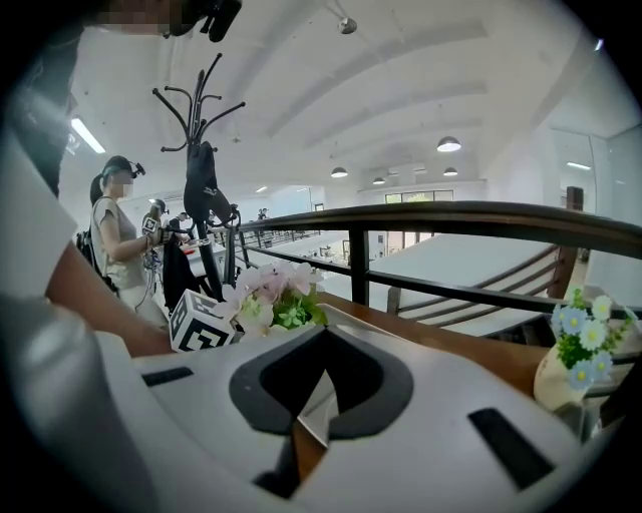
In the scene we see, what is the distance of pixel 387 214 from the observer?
38.6 centimetres

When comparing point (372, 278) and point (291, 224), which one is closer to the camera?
point (372, 278)

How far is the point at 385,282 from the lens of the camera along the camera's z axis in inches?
18.53

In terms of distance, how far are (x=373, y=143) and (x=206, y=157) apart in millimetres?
4994

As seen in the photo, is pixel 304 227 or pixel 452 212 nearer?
pixel 452 212

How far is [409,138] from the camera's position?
10.988 ft

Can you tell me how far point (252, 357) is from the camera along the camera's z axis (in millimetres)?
61

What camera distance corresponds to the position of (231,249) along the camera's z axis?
814 millimetres

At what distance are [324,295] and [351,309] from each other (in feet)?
0.414

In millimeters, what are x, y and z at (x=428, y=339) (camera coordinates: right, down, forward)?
(224, 188, 262)

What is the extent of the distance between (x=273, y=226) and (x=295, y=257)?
0.720 ft

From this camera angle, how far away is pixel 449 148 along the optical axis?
2111mm

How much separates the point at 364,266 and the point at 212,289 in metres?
0.591

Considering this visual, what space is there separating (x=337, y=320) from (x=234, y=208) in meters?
0.619

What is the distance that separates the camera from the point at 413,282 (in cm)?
41.0

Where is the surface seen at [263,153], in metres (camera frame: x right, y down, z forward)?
(-1.798, -2.867, 3.753)

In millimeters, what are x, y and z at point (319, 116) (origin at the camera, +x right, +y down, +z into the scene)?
(-143, -3352, 2984)

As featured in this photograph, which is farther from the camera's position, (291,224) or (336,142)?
(336,142)

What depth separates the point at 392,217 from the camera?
0.376 meters

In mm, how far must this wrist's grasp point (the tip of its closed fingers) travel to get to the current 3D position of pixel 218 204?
595

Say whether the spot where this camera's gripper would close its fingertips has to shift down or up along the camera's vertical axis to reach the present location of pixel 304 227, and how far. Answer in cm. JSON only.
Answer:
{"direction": "up", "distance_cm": 16.1}

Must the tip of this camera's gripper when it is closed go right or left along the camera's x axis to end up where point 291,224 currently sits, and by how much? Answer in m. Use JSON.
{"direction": "left", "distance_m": 0.156}

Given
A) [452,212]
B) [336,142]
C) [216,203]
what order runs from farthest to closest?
[336,142]
[216,203]
[452,212]

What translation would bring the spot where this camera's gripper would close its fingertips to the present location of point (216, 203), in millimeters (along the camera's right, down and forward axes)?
(-395, -232, 366)

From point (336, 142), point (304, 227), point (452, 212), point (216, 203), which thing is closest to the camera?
point (452, 212)

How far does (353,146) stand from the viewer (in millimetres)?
4146

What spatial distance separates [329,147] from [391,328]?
5269mm
